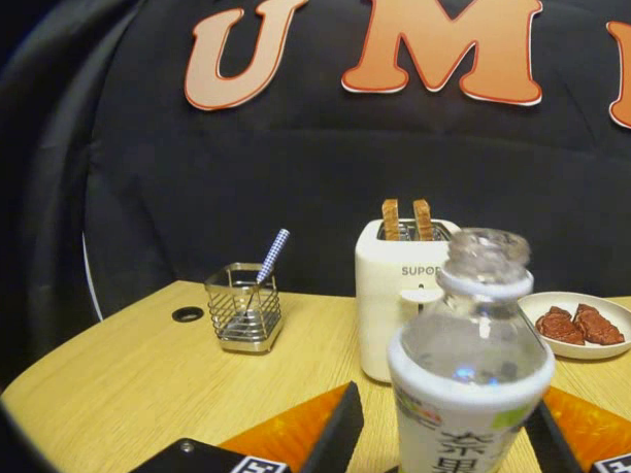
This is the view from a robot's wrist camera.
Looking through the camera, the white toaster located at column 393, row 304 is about 26.4 centimetres away.
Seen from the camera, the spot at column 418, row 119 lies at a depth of 52.2 centimetres.
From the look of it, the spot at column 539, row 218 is 49.6 centimetres from the camera.
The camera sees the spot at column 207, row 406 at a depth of 26.0 centimetres.
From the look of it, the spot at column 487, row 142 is 49.7 centimetres from the camera.
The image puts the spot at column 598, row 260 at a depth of 47.7 centimetres.
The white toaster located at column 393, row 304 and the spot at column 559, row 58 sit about 60.5 centimetres from each other.
